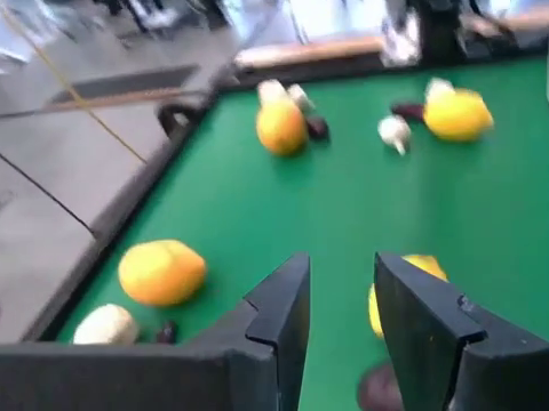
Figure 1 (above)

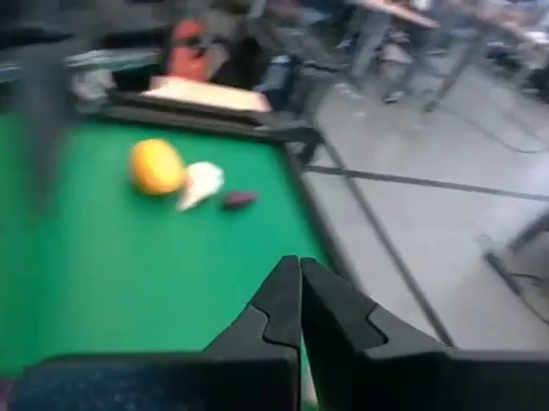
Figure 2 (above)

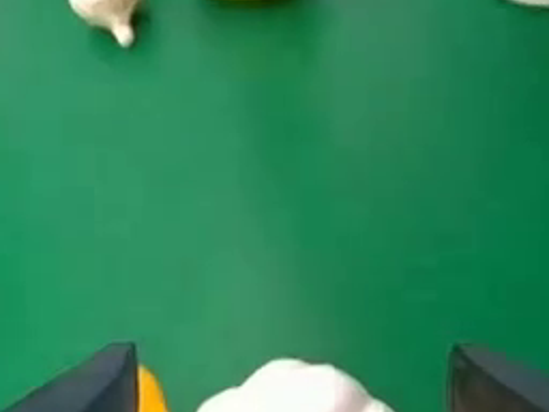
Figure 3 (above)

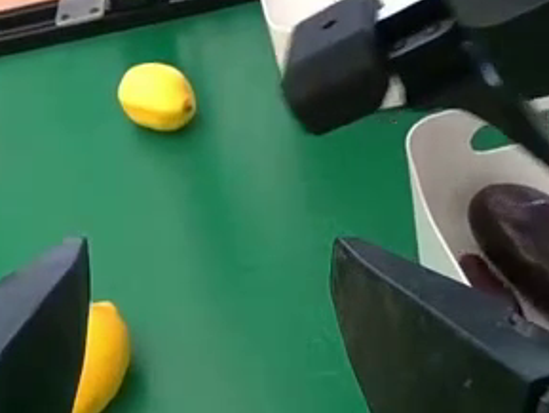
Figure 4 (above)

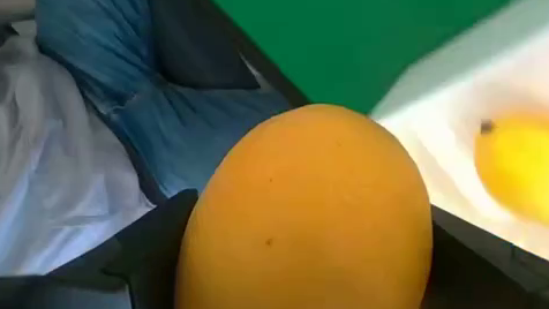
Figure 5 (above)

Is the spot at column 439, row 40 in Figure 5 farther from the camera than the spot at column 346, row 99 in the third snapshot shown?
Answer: no
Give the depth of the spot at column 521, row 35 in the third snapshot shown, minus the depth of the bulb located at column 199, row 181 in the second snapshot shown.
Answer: -17.2 centimeters
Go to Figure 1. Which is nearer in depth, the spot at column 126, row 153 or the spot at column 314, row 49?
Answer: the spot at column 314, row 49
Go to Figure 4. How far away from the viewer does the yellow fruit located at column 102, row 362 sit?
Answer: approx. 29.2 centimeters
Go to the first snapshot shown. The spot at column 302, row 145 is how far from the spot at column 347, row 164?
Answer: approx. 7.7 centimeters
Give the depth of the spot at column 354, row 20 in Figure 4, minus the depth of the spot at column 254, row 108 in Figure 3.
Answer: -4.6 centimeters
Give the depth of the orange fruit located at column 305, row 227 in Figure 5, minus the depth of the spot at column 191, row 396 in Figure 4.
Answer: -24.5 centimeters
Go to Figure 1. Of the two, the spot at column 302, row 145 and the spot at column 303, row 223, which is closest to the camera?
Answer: the spot at column 303, row 223
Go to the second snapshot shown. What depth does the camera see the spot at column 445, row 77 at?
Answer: approx. 375.0 centimeters
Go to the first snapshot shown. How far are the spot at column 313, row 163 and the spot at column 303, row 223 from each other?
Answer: approx. 9.5 centimeters
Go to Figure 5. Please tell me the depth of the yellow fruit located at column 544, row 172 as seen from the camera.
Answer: approx. 17.2 centimeters
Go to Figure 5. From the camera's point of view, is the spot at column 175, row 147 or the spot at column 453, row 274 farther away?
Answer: the spot at column 175, row 147
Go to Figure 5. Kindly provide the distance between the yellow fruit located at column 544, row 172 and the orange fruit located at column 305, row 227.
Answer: approx. 15.6 centimeters
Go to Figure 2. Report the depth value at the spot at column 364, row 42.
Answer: approx. 345.9 centimeters
